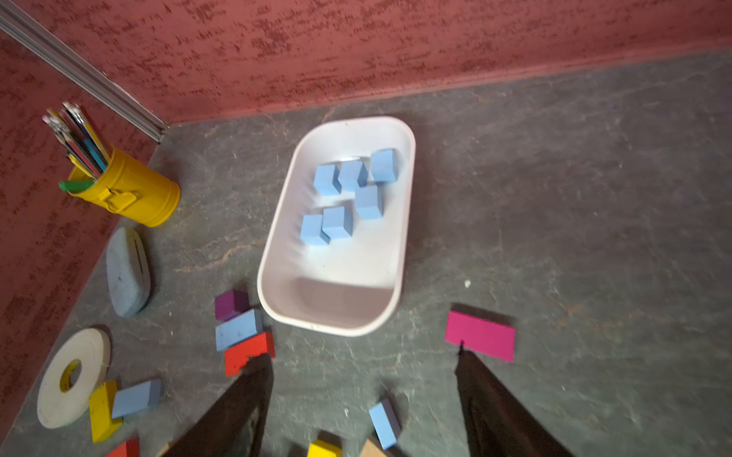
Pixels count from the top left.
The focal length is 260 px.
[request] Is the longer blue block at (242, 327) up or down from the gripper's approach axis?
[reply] Move down.
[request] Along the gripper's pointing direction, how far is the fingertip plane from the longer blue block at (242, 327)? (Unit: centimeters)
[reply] 17.5 centimeters more.
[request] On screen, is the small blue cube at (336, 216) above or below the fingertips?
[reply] In the picture, the small blue cube at (336, 216) is above the fingertips.
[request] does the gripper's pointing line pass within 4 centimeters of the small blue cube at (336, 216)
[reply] Nope.
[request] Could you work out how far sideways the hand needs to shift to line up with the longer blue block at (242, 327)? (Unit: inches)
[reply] Something like 6.1 inches to the left.
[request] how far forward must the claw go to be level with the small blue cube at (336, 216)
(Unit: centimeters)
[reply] Looks like 23.5 centimeters.
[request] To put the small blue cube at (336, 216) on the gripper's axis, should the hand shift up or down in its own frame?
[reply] The gripper should go down.
